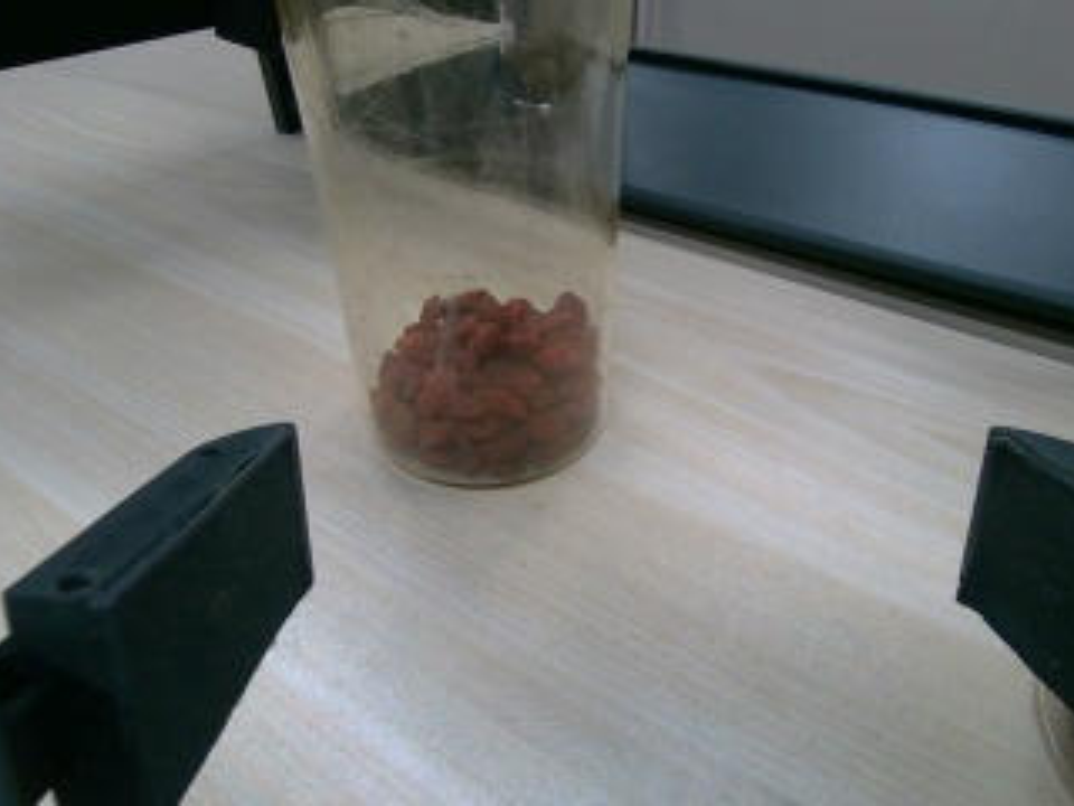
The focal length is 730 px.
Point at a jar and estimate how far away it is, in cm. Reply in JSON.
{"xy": [454, 92], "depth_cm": 12.7}
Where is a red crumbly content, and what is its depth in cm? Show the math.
Position in the image: (484, 397)
Edge pixels: (380, 384), (599, 384)
Size in the image = 599 - 380 = 219 px
True size ≈ 5.2 cm
Distance from the camera = focal length * true size / size in the image = 730 * 5.2 / 219 = 17.3 cm
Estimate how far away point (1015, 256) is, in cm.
25.7
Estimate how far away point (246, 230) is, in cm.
29.0
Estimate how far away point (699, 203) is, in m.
0.276
